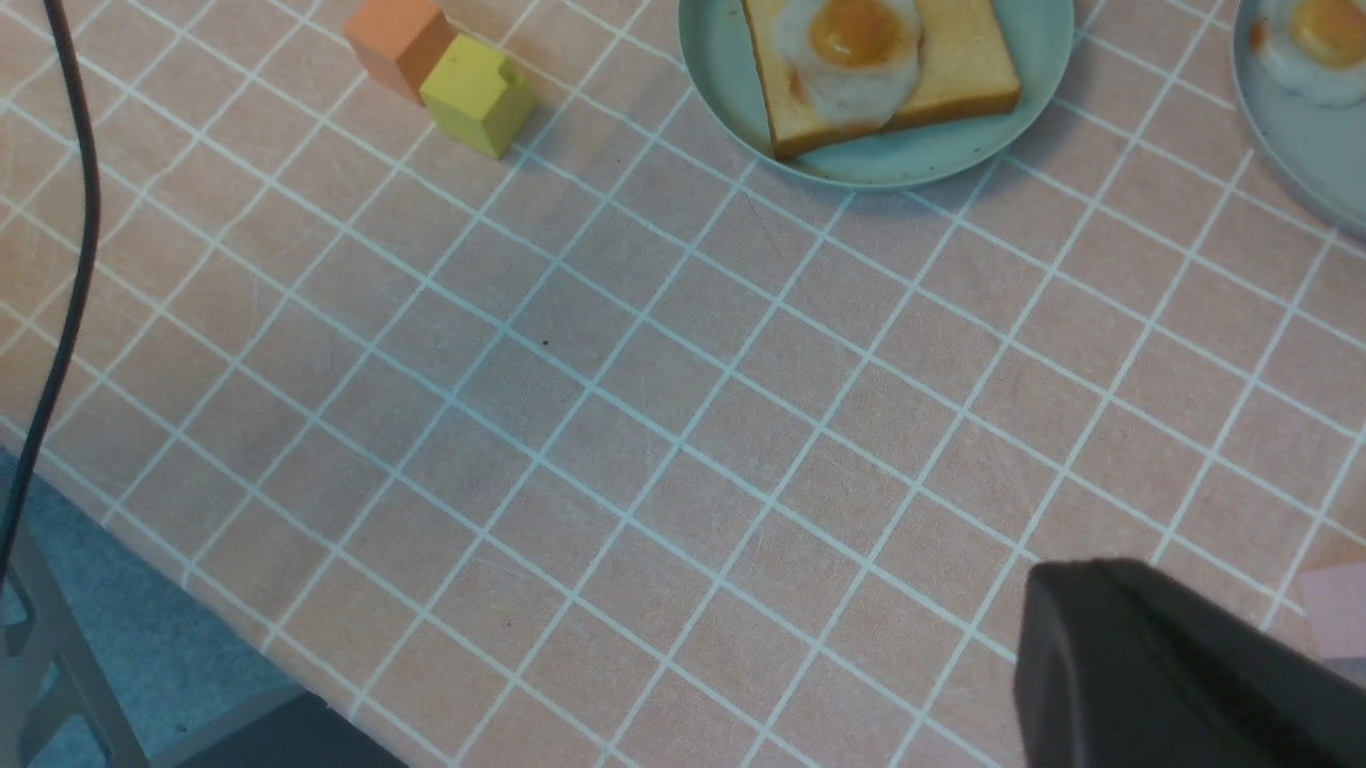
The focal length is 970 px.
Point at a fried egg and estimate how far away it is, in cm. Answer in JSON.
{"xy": [846, 41], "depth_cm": 44.6}
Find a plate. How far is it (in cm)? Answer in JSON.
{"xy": [908, 158], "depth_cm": 45.5}
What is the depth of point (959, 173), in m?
0.45
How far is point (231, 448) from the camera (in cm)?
43.4
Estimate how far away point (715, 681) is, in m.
0.39
